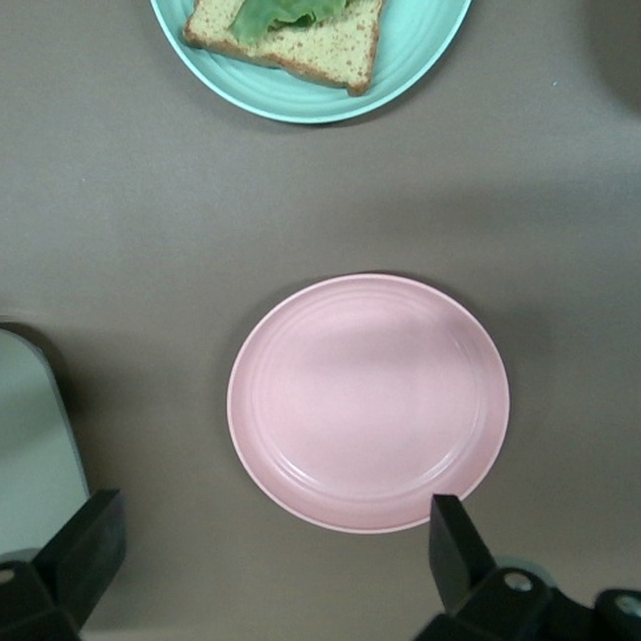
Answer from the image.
> Does pushing the gripper 7 centimeters ahead make its fingertips undershoot the bread slice?
A) No B) Yes
B)
> To keep away from the blue plate at x=418, y=27, should the gripper head left or head right?
A) left B) right
A)
> Based on the image, should the gripper go right or left to steer clear of the bread slice?
A) right B) left
B)
